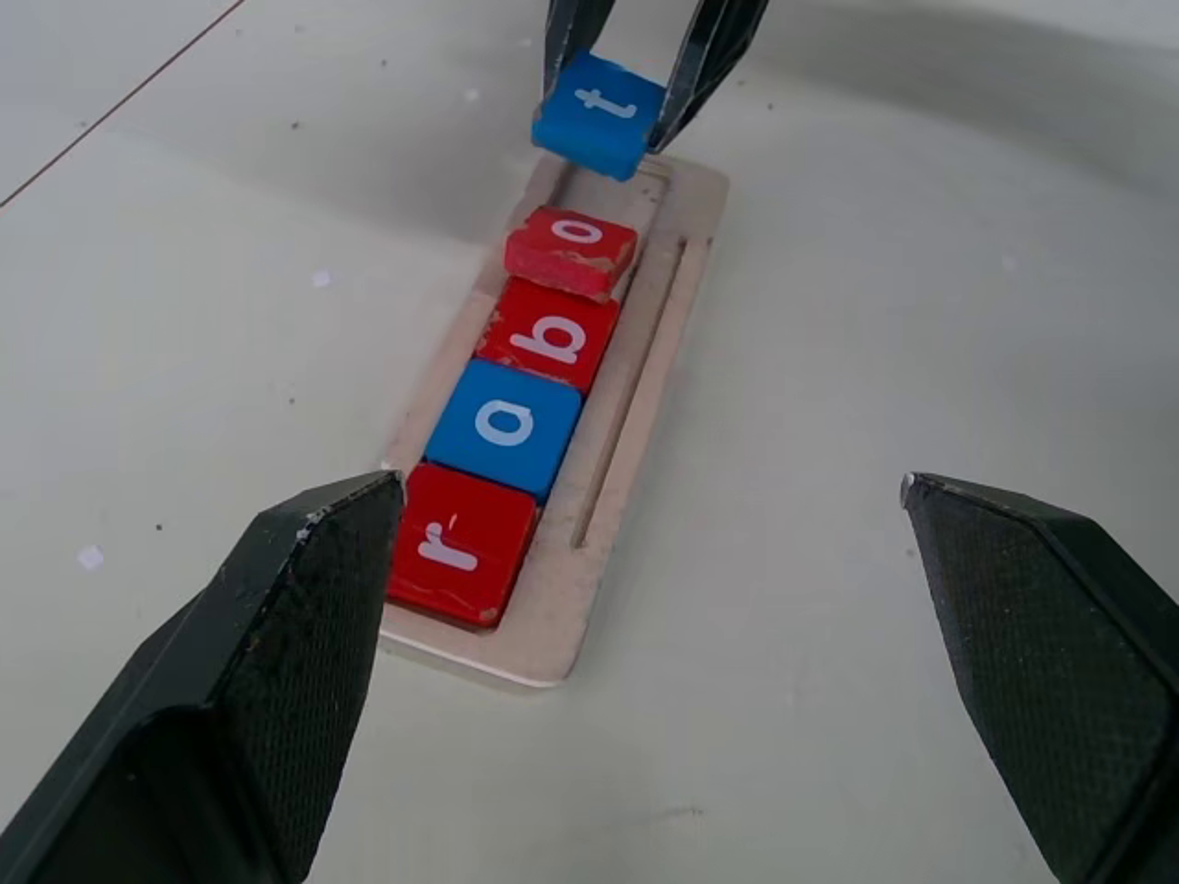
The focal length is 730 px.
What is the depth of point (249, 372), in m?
0.198
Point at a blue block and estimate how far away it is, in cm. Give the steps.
Position in the image: (595, 120)
Opposite edges: (551, 92), (648, 138)
Size in the image = sqrt((648 - 551)**2 + (138 - 92)**2) = 107 px
Physical size ~ 2.9 cm
Distance from the camera = focal length * physical size / size in the image = 730 * 2.9 / 107 = 19.8 cm
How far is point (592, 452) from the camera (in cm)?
18.6
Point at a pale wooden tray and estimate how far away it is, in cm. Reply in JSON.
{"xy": [673, 201], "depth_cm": 22.6}
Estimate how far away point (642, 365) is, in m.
0.201
